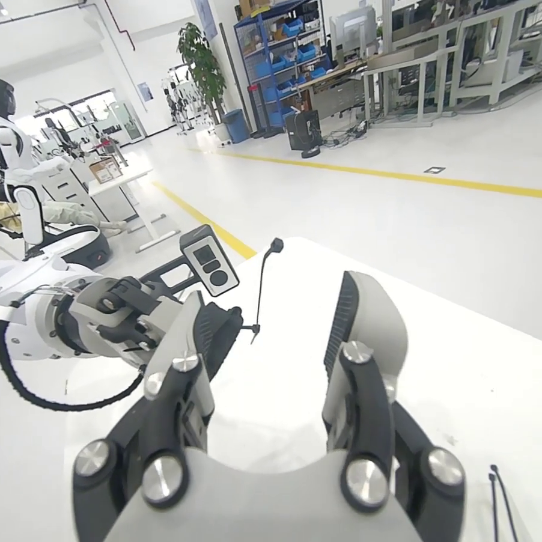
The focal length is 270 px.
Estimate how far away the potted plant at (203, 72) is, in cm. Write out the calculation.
Physical size ≈ 49.1 cm
Edge pixels: (192, 78), (218, 66)
Apparent size = sqrt((218 - 192)^2 + (78 - 66)^2) = 29 px
Distance from the camera = focal length * physical size / apparent size = 270 * 49.1 / 29 = 457.1 cm
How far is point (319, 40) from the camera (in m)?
3.980
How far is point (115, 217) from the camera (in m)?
3.339
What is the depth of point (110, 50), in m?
5.083
